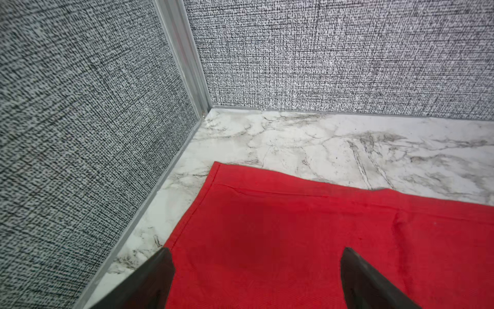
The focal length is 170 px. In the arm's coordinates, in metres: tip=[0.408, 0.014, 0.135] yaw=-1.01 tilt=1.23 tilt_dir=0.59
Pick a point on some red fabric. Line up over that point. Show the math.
Red fabric: at (266, 228)
Spot straight below the gripper: (262, 293)
Error right in the image ≈ 0.009 m
Error up in the image ≈ 0.070 m
Image right, in the arm's axes = (cos(yaw), sin(yaw)) = (cos(-1.01), sin(-1.01)) = (0.532, -0.847)
Image up, in the arm's axes = (-sin(yaw), cos(yaw)) = (0.847, 0.532)
Move = error right · image right + error up · image up = 0.009 · (0.532, -0.847) + 0.070 · (0.847, 0.532) = (0.064, 0.030) m
New position = tip + move = (0.408, 0.014) + (0.064, 0.030) = (0.472, 0.044) m
Distance to move = √(0.064² + 0.030²) = 0.071 m
Already lined up (within 0.02 m)? 0.071 ≥ 0.02, so no
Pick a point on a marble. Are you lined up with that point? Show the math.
Marble: at (426, 157)
Spot straight below the gripper: (262, 293)
Error right in the image ≈ 0.283 m
Error up in the image ≈ 0.171 m
Image right, in the arm's axes = (cos(yaw), sin(yaw)) = (cos(-1.01), sin(-1.01)) = (0.532, -0.847)
Image up, in the arm's axes = (-sin(yaw), cos(yaw)) = (0.847, 0.532)
Move = error right · image right + error up · image up = 0.283 · (0.532, -0.847) + 0.171 · (0.847, 0.532) = (0.295, -0.149) m
New position = tip + move = (0.408, 0.014) + (0.295, -0.149) = (0.703, -0.135) m
Distance to move = √(0.295² + (-0.149)²) = 0.330 m
Lined up (within 0.02 m)? 0.330 ≥ 0.02, so no
